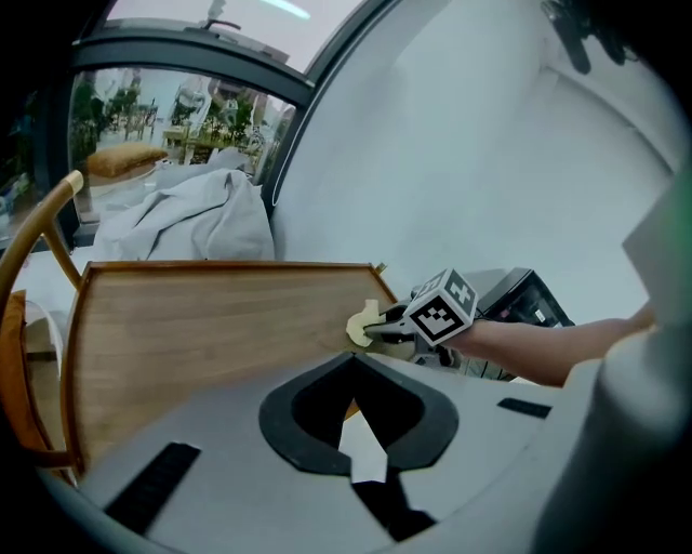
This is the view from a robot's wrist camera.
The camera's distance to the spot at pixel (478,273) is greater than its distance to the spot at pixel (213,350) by 31 in.
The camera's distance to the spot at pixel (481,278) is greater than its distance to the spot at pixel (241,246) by 22 in.
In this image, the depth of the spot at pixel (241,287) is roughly 10 in.
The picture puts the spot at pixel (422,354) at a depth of 9 in.
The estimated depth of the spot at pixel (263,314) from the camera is 9 in.
